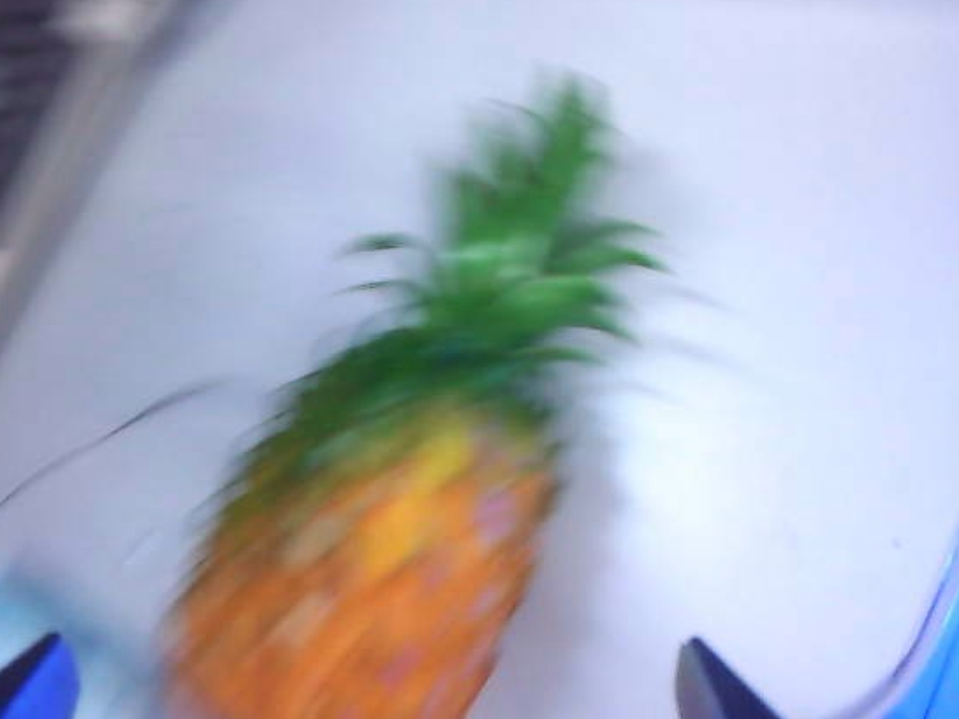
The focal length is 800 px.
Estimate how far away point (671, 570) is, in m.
0.276
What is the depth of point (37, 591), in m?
0.388
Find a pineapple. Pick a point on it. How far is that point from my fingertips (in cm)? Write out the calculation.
Where the fingertips would meet: at (367, 647), depth ≈ 9.5 cm
Pineapple: at (354, 593), depth ≈ 21.8 cm
Ahead = object depth - fingertip depth = 21.8 - 9.5 = 12.3 cm
Right of the fingertips ≈ -1.6 cm
Down from the fingertips ≈ 3.5 cm
Distance = √(ahead² + right² + down²) = √(12.3² + (-1.6)² + 3.5²) = 12.9 cm
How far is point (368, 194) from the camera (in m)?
0.379
